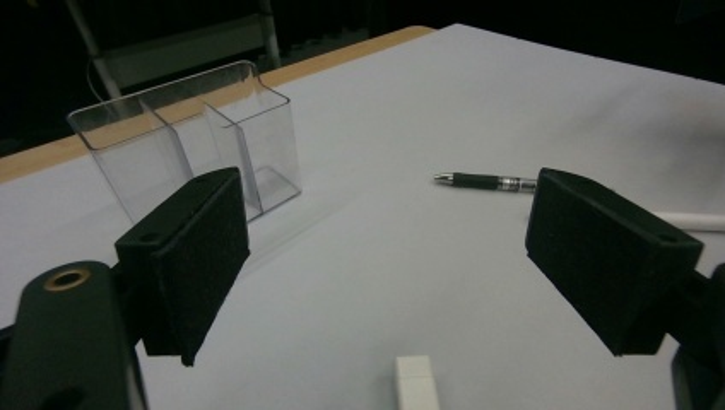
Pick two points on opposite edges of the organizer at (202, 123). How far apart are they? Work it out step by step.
Physical span ~ 12.3 cm
Edges: (108, 182), (291, 126)
Span in pixels = sqrt((291 - 108)**2 + (182 - 126)**2) = 191 px
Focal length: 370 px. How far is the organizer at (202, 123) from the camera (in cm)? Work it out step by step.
Distance = focal length * physical span / span in pixels = 370 * 12.3 / 191 = 23.8 cm
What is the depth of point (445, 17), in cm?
109.0
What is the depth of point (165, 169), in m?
0.229
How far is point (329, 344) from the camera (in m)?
0.218
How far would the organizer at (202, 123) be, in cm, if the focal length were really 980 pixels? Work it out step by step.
Distance = focal length * physical span / span in pixels = 980 * 12.3 / 191 = 63.1 cm
